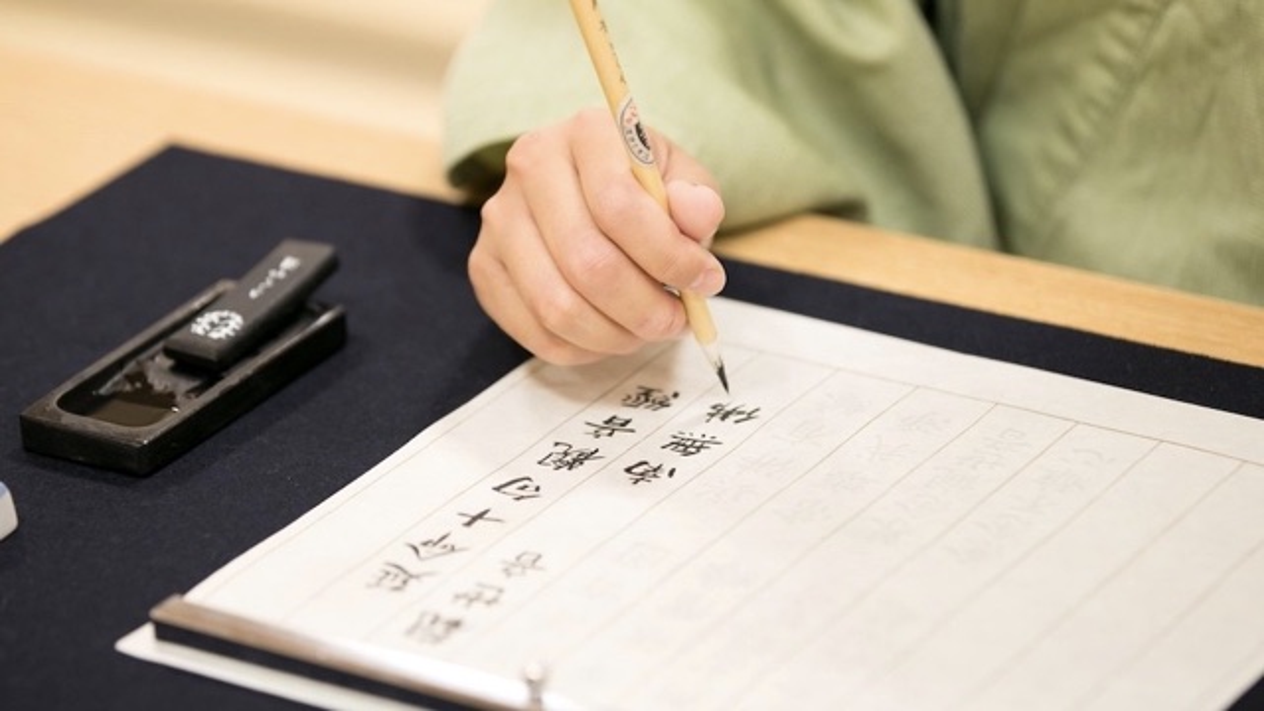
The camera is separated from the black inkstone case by 36 inches.
